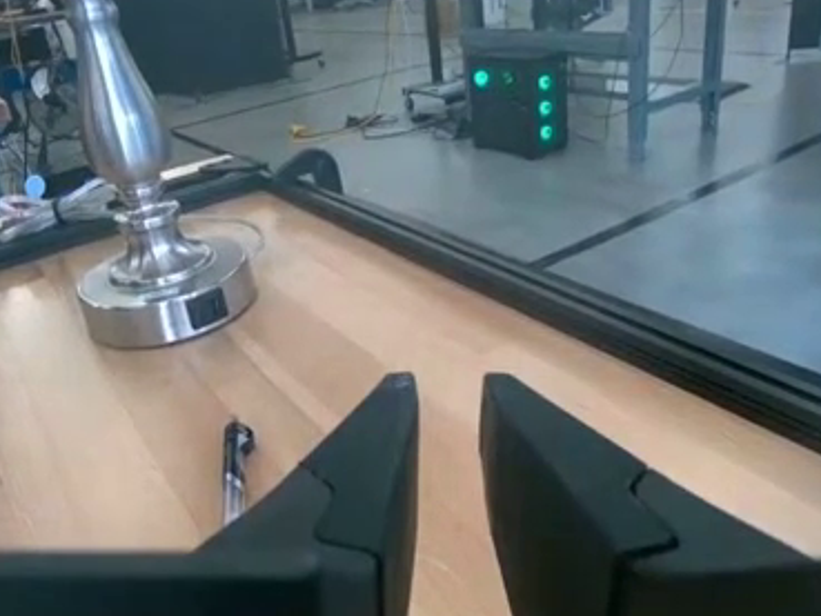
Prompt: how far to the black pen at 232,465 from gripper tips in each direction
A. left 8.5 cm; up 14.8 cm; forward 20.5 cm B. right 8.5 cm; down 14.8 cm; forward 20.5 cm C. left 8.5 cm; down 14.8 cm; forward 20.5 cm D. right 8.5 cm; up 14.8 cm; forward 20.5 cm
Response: C.

